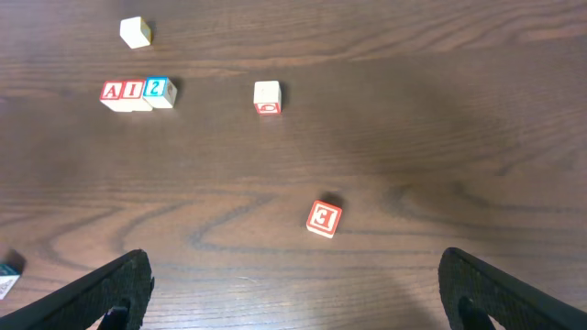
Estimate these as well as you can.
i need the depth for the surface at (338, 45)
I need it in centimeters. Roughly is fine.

42 centimeters, roughly.

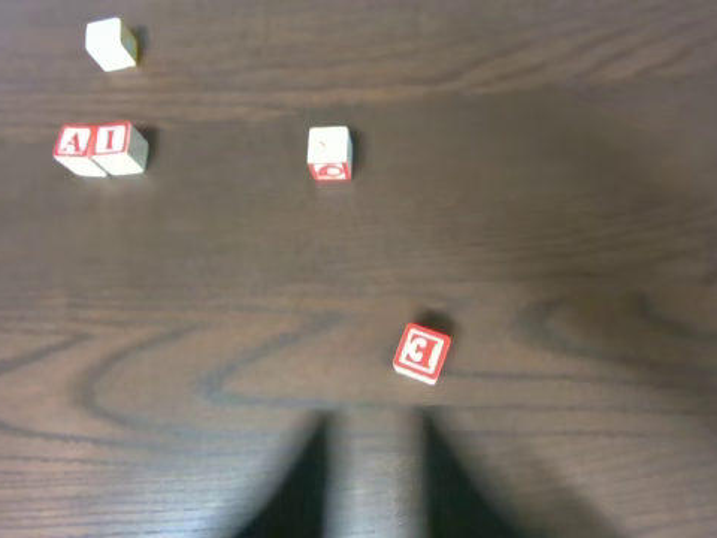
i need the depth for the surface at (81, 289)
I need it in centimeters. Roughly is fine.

38 centimeters, roughly.

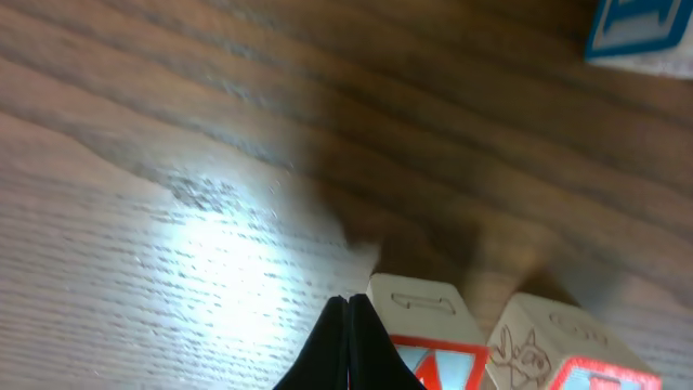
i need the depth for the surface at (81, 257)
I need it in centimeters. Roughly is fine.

11 centimeters, roughly.

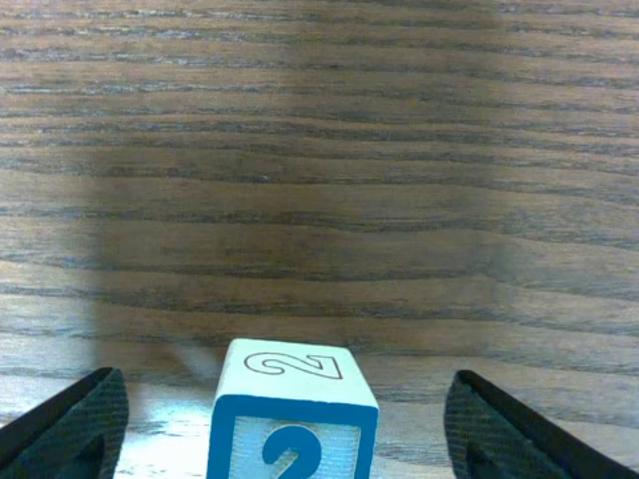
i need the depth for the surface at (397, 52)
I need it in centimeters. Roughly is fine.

10 centimeters, roughly.

